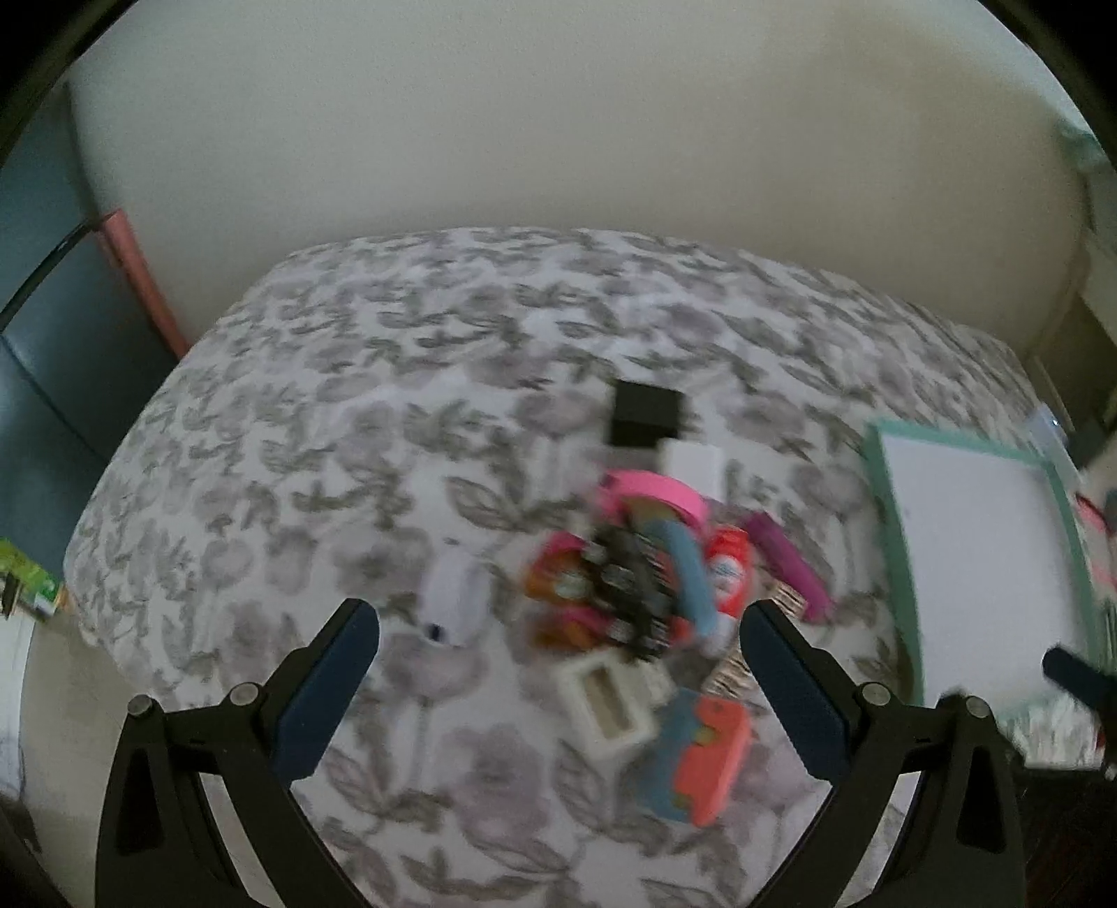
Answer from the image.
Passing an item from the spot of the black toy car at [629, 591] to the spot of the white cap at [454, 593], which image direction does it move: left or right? Left.
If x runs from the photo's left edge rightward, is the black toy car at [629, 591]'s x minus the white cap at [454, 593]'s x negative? No.
